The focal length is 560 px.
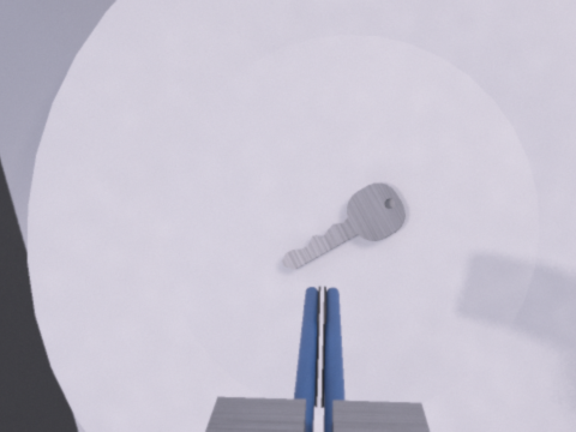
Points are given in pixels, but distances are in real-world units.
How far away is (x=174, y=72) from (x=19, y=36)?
0.295ft

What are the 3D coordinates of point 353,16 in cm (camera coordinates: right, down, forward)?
(2.6, -8.0, 22.4)

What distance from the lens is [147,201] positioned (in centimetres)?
24.4

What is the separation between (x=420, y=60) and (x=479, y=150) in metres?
0.042

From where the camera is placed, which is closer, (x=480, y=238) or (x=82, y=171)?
(x=480, y=238)

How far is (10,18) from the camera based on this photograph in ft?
0.909

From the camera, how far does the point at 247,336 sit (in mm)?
230

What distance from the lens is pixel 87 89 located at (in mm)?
245

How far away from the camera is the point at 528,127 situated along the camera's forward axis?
0.204 m

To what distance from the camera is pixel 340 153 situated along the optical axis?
22.4 cm

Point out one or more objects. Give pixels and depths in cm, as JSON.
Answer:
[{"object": "key", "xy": [359, 222], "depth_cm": 21.7}, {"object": "plate", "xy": [334, 103], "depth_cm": 22.6}]

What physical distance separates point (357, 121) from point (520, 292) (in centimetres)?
9.0

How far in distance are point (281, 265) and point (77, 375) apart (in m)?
0.096

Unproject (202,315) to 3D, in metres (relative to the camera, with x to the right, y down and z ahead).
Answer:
(-0.035, 0.041, 0.236)

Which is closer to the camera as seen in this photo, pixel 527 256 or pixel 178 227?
pixel 527 256

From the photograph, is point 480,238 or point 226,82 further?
point 226,82

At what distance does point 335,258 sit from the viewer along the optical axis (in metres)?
0.222

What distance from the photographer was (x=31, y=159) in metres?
0.269
